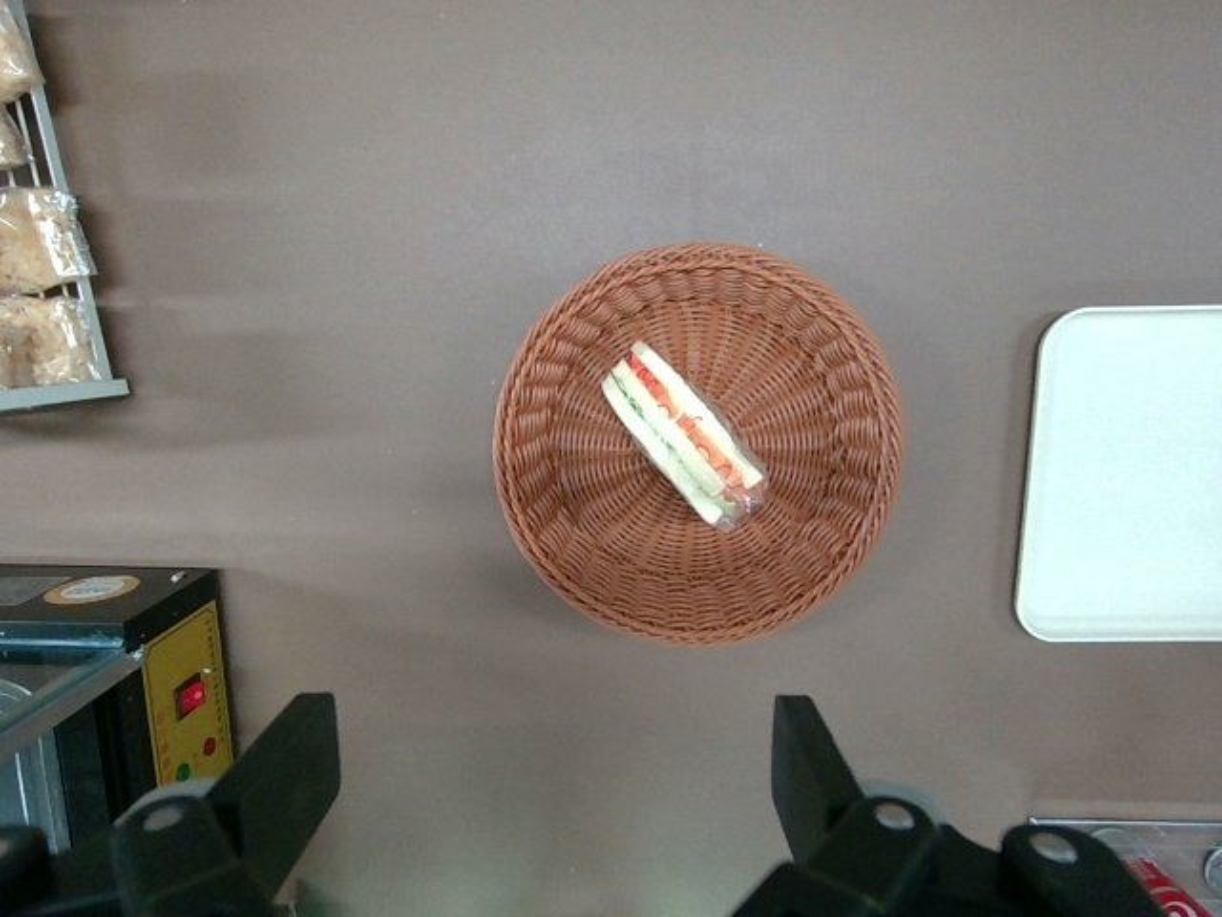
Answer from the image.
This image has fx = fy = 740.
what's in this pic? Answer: A wrapped sandwich in a round wicker basket on a grey-brown surface, with a white tray, a rack of wrapped items and a black and yellow appliance around it.
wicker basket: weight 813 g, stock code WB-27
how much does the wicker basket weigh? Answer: The wicker basket weighs 813 g.
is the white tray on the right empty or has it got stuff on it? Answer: empty, as far as is visible
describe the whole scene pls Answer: A top-down view of a grey-brown surface with a round woven basket in the middle holding one wrapped sandwich. On the left there's a grey rack of plastic-wrapped items and a black appliance with a yellow panel and red switch, and on the right an empty white tray. Two black gripper fingers reach in from the bottom, with part of a clear container at the lower right.
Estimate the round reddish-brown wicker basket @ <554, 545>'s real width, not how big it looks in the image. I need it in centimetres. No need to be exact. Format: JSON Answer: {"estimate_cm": 29}
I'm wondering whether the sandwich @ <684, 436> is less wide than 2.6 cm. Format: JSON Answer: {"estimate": false}
